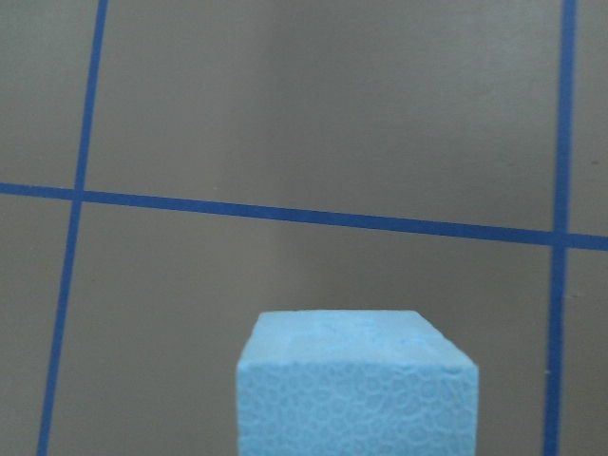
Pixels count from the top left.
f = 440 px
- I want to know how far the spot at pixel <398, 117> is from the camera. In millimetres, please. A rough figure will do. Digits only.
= 326
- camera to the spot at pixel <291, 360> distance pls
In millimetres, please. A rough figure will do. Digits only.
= 118
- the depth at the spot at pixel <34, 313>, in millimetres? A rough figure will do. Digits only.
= 359
